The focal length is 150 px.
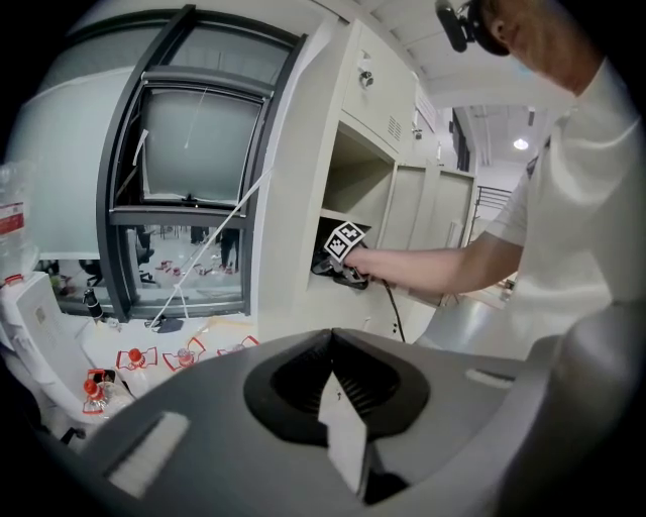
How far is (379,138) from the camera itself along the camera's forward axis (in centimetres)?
35.5

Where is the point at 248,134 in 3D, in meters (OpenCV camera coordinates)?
(-0.525, -0.841, 0.811)

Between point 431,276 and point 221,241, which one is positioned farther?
point 221,241

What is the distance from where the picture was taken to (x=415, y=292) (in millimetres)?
430

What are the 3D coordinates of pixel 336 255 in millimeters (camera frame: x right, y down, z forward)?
(30, -4, 408)

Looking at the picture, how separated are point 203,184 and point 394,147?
1145mm

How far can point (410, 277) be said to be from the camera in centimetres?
33.3

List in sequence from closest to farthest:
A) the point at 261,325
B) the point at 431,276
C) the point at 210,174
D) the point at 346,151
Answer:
1. the point at 431,276
2. the point at 346,151
3. the point at 261,325
4. the point at 210,174

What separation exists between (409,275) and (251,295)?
987mm

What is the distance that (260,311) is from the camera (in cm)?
67.4

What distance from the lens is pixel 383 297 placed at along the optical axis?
620 mm

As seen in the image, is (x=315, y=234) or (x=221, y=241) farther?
(x=221, y=241)

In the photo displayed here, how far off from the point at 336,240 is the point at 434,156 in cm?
68.3

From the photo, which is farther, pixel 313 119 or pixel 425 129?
pixel 425 129

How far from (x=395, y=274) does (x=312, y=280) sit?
234mm

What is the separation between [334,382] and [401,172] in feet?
3.128

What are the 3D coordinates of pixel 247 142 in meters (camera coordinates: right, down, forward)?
(-0.533, -0.787, 0.833)

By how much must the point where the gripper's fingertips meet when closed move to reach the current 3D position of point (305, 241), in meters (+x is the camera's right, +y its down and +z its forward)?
(-0.053, -0.088, 0.227)

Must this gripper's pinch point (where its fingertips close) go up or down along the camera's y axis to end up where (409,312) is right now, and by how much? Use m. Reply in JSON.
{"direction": "down", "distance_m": 0.313}

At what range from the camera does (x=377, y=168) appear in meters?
0.500

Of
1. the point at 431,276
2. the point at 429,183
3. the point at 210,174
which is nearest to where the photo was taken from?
the point at 431,276

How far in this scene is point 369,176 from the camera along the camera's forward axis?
53.1 cm

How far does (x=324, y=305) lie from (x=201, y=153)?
1192mm

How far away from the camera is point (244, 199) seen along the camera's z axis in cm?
57.6

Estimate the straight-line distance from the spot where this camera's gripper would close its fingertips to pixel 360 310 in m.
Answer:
0.479

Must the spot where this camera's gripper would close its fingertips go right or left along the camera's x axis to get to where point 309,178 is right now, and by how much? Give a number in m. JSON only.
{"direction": "left", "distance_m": 0.044}

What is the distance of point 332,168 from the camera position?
71.2 centimetres
